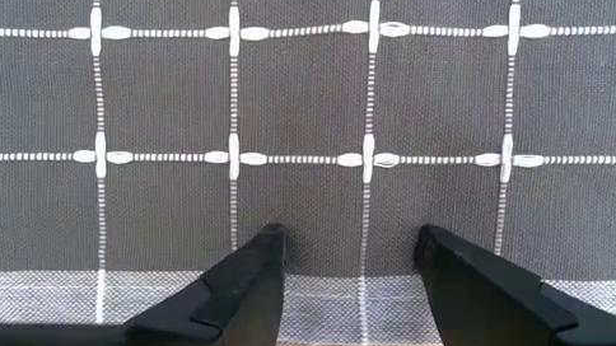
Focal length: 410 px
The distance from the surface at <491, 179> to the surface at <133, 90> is 3.8 in.
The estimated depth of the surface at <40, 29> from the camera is 4.3 in.
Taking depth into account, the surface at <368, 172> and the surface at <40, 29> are 3.7 in apart.
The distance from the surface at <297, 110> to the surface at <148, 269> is 2.4 in.
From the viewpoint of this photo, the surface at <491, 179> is 4.1 in away.
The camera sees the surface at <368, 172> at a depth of 4.2 in.
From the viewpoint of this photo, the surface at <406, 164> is 4.1 in away.
